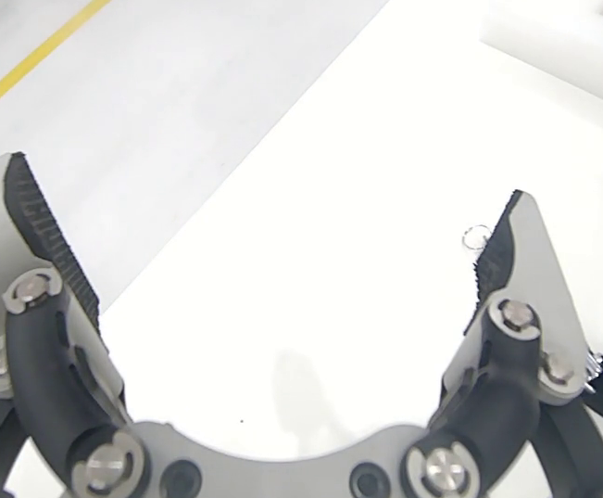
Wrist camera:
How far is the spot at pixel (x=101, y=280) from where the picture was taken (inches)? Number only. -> 42.0
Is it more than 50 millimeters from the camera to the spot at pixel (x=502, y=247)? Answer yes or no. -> yes
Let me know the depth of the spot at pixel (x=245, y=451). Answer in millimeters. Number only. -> 292
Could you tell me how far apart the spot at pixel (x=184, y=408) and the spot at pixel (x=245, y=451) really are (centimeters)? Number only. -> 4.9
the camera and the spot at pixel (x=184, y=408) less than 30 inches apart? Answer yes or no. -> yes
